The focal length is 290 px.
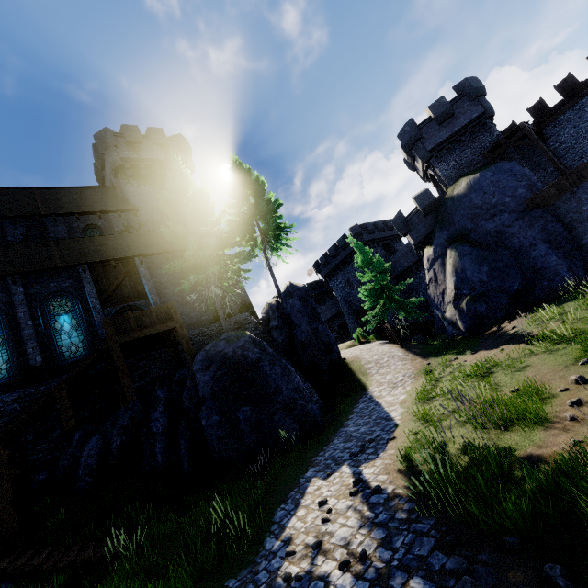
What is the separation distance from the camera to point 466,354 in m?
14.9

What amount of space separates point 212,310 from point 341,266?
30.7 metres

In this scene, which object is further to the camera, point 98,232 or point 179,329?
point 98,232

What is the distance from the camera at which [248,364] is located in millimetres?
14086

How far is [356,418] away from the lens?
13.4 metres

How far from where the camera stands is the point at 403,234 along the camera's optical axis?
27781 mm

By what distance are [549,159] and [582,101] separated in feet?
17.0

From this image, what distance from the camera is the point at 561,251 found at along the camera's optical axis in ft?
56.5

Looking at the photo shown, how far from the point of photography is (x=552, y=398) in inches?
261

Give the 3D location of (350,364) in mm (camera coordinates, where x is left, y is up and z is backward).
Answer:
(-4156, -5170, -21625)

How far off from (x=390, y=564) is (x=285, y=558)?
2.45 metres

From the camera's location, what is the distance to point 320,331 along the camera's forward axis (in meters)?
20.8

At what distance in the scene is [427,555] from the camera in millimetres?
4172

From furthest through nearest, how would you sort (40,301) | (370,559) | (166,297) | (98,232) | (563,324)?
(98,232)
(166,297)
(40,301)
(563,324)
(370,559)

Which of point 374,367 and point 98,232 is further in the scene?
point 98,232

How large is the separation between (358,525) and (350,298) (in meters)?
42.1

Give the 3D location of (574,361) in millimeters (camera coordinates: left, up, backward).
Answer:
(-7529, -1811, -7887)

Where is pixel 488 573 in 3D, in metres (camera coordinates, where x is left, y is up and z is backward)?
(-2.31, -3.32, -3.49)

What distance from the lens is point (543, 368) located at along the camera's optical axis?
27.7ft

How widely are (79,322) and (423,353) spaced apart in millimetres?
20014

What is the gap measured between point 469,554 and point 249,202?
22198 millimetres

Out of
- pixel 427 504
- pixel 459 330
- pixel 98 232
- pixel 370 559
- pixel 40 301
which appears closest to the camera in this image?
pixel 370 559

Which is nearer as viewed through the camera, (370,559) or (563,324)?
(370,559)
